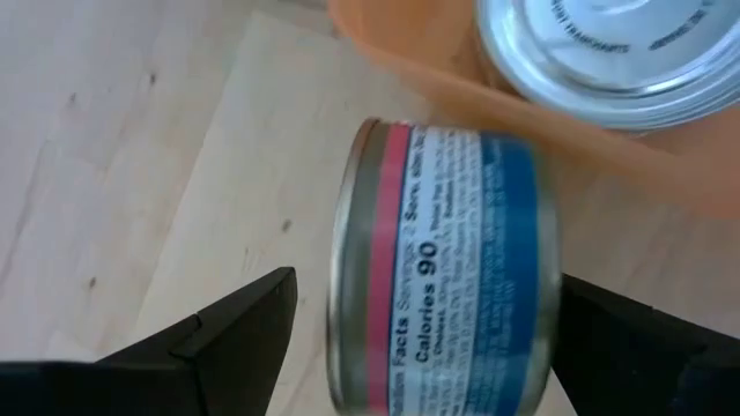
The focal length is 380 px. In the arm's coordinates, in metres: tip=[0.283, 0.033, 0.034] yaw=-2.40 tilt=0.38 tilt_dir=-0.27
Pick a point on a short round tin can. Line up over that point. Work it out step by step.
Short round tin can: pixel (445, 266)
Spot straight below the gripper: (407, 277)
Offset right in the picture: about 0.012 m
Offset up in the picture: about 0.010 m
Picture right, in the arm's axes = (cos(yaw), sin(yaw)) = (cos(-2.40), sin(-2.40)) = (-0.737, -0.675)
Picture up, in the arm's axes = (-sin(yaw), cos(yaw)) = (0.675, -0.737)
Move = offset right * picture right + offset up * picture up = 0.012 * (-0.737, -0.675) + 0.010 * (0.675, -0.737) = (-0.002, -0.015) m
New position = tip + move = (0.283, 0.033) + (-0.002, -0.015) = (0.281, 0.018) m
Length of the move = sqrt((-0.002)^2 + (-0.015)^2) = 0.015 m
Lined up already (within 0.02 m)? 0.015 < 0.02, so yes
